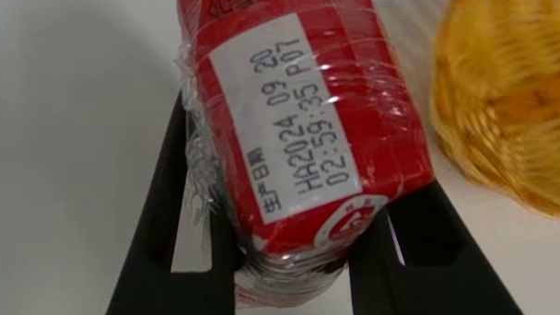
closer to viewer point [357, 192] vs point [104, 246] - point [357, 192]
distance from point [357, 192] to point [104, 246] - 0.149 meters
point [520, 136] z distance from camera - 0.257 meters
camera range to the milk at [299, 76] - 0.081 meters
distance camera to point [249, 195] - 0.080 meters
the milk at [299, 76]–point [301, 89] distance - 0.002 meters
point [301, 89] depth - 0.081 meters
